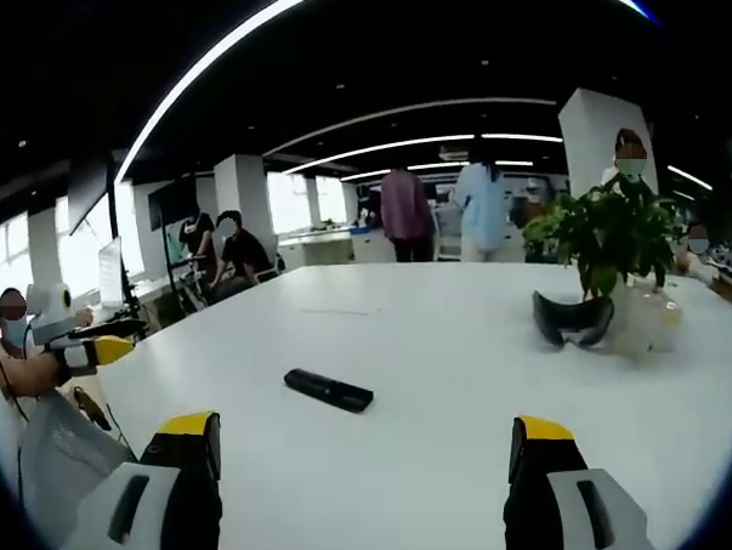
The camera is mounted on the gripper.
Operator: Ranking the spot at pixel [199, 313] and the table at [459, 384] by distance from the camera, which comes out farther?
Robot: The spot at pixel [199, 313].
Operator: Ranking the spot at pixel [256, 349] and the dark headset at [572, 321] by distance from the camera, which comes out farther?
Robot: The spot at pixel [256, 349].
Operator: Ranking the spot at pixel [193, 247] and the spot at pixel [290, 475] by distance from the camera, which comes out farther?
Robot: The spot at pixel [193, 247].
